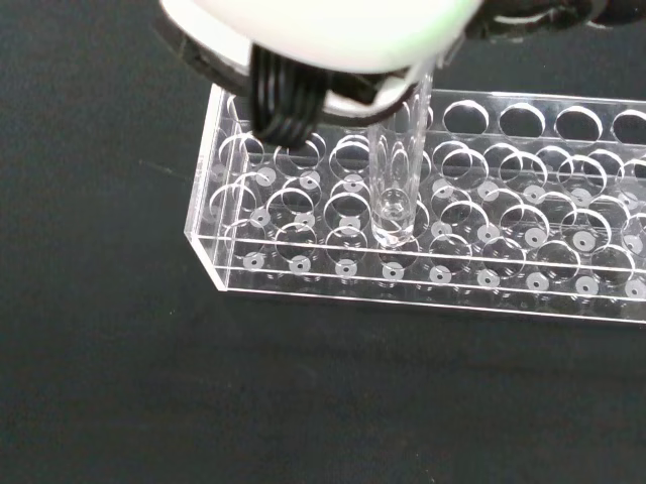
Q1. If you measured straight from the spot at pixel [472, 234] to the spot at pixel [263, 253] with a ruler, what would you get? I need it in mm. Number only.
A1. 107

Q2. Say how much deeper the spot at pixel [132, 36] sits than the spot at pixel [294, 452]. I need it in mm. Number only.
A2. 90

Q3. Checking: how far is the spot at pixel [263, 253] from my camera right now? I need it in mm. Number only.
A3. 312

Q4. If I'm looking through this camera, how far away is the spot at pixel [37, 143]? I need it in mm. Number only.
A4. 346

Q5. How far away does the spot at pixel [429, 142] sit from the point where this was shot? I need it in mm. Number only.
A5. 336

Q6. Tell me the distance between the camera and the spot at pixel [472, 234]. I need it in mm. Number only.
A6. 314

